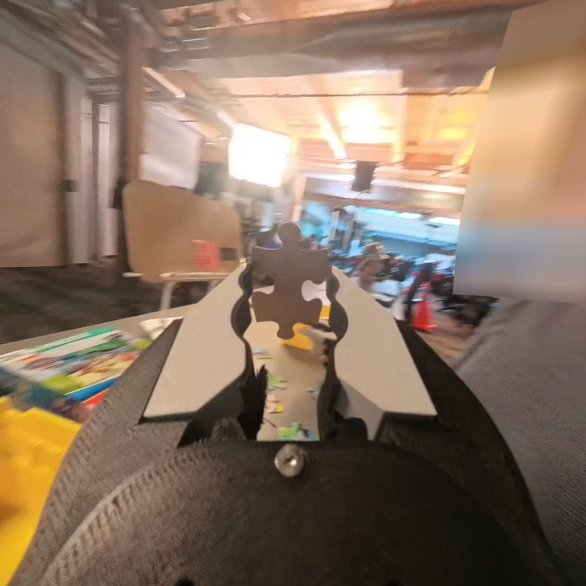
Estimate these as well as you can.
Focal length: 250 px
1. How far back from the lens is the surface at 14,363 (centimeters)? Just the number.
37.3
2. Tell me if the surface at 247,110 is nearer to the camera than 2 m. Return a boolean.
false
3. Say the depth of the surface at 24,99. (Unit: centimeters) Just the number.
276.6
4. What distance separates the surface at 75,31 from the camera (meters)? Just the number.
2.546
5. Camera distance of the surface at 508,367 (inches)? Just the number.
14.6
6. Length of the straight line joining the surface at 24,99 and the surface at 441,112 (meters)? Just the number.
5.699
